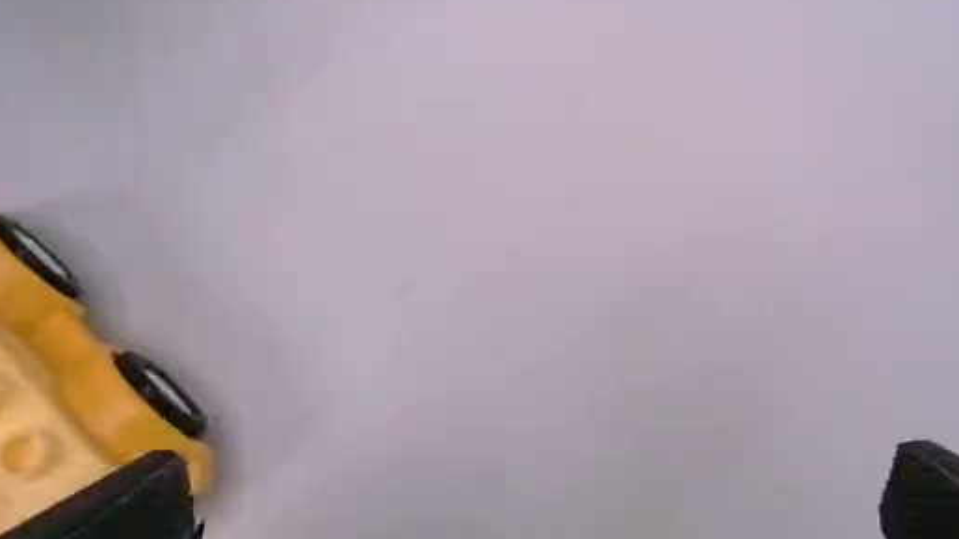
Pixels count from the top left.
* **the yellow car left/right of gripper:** left
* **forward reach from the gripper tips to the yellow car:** 0.04 metres
